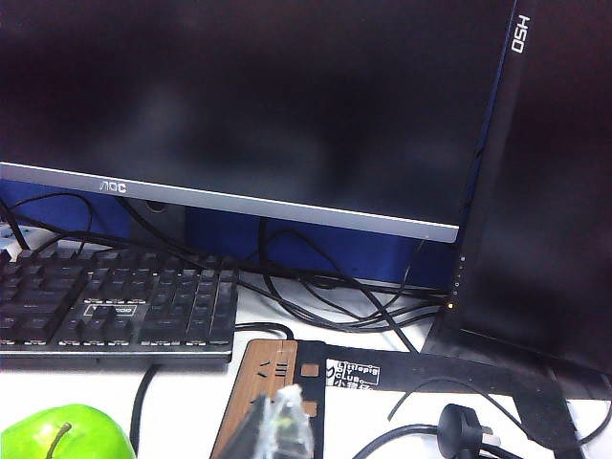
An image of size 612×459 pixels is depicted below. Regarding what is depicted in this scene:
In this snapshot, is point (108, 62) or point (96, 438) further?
point (108, 62)

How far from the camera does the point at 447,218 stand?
1.286 feet

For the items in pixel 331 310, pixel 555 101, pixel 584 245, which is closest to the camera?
pixel 555 101

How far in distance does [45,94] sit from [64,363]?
22.7 cm

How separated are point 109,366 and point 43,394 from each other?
0.05m

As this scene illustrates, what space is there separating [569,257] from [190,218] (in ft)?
1.35

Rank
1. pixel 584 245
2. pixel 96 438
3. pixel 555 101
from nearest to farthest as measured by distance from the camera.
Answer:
pixel 96 438 < pixel 555 101 < pixel 584 245

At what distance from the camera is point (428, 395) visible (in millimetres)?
387

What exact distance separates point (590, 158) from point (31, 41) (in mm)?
464

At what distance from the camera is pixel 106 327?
1.196 ft

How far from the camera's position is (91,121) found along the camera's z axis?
37.7cm

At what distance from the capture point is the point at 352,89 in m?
0.36

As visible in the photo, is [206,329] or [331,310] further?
[331,310]

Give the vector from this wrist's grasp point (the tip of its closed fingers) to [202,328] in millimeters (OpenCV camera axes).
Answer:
(-84, 48, 276)

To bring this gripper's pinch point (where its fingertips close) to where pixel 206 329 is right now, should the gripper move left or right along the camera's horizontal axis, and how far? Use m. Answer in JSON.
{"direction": "left", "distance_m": 0.081}

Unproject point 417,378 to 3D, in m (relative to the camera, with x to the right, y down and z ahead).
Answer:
(0.096, 0.137, 0.397)

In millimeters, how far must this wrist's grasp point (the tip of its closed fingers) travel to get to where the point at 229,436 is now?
217

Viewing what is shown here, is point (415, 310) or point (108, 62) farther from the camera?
point (415, 310)

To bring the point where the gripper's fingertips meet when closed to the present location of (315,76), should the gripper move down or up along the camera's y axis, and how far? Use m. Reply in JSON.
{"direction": "up", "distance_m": 0.161}

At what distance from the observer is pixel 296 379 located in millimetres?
340

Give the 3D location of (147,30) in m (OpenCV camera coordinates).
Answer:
(-0.131, -0.159, 0.350)

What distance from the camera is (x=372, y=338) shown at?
468 mm

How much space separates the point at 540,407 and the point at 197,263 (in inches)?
13.79

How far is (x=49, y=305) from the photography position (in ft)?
1.24

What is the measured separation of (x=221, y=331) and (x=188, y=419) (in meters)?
0.07

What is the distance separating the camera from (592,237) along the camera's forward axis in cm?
36.9

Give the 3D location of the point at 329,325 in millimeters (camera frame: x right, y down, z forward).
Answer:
(19, 105, 468)
